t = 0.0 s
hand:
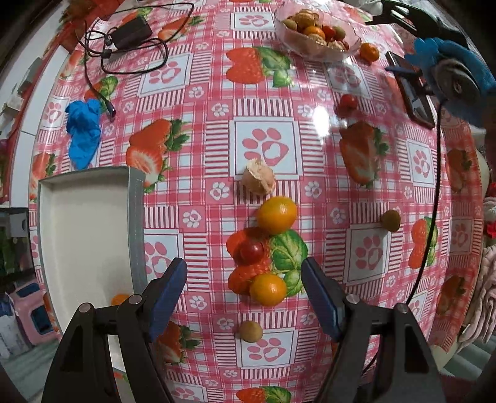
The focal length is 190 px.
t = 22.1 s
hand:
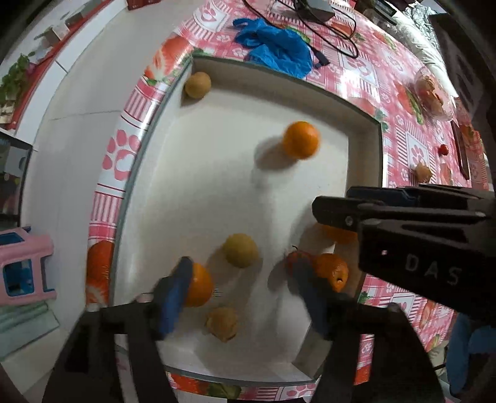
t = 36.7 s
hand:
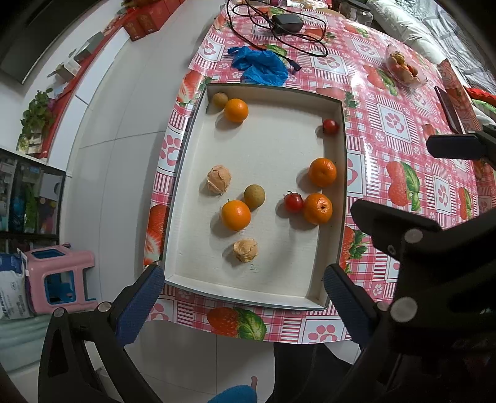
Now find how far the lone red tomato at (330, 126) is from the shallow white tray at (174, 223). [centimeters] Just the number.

25.2

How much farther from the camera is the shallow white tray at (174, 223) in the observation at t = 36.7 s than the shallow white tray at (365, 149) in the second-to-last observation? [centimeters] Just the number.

6.1

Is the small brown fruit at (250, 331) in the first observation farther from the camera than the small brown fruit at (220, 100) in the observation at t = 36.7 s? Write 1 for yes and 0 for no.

0

